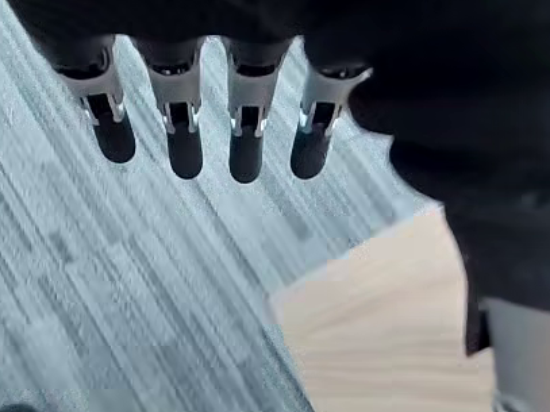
What's the camera-distance offset of pixel 238,176 beyond pixel 103,33? In cm, please. Round it. Leave out the unit. 11
What's the camera-distance offset of pixel 130,197 beyond pixel 188,29? In cm, please. Round it. Leave out the unit. 50
What's the camera-distance offset of pixel 118,197 beyond pixel 176,76? In cm, please. Round it. Leave out the unit. 43
Quick sanity check: pixel 264,318 more than 100 cm out from the camera? No.
